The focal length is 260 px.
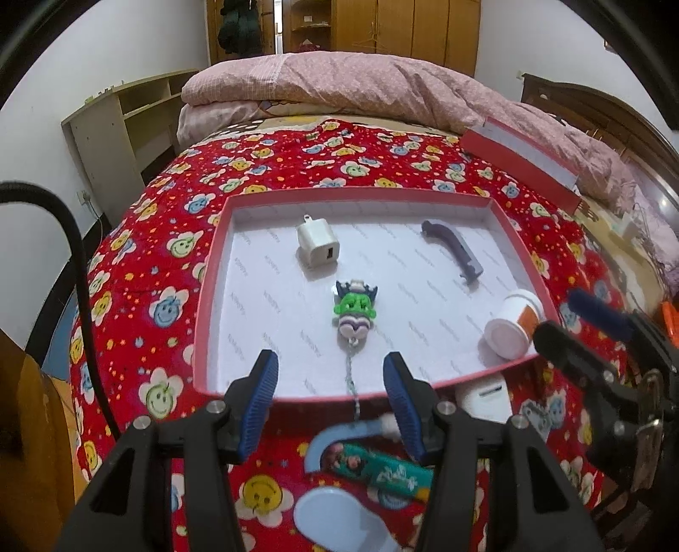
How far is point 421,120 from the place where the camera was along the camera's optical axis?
2.014ft

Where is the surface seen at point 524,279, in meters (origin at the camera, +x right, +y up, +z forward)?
(0.193, 0.011, 0.203)

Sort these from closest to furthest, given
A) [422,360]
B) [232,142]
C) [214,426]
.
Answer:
[214,426] → [422,360] → [232,142]

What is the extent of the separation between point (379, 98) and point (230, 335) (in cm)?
72.5

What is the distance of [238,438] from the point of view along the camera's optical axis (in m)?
0.067

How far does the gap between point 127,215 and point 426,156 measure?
19.27 inches

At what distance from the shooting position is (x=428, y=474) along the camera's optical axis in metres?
0.125

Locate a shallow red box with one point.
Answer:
[204,293]

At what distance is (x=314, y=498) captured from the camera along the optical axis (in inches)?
4.60

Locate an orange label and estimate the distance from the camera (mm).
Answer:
[527,320], 148 mm

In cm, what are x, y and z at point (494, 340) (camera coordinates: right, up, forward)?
(12.9, -3.9, 17.0)

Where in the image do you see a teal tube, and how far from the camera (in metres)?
(378,467), 0.129 metres

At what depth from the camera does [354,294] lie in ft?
0.586

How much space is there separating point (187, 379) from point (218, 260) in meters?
0.095

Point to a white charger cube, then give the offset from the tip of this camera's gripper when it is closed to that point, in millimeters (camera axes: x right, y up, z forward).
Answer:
(317,249), offset (-8, 66, 66)

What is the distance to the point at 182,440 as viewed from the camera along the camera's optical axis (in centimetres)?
6.2

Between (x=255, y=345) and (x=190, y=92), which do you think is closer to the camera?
(x=255, y=345)

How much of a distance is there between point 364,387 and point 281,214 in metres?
0.169

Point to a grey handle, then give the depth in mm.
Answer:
[452,249], 228 mm

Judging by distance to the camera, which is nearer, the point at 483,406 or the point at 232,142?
the point at 483,406

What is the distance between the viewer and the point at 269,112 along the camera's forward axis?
59.8cm

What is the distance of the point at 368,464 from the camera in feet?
0.427

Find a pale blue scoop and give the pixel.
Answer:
(335, 518)
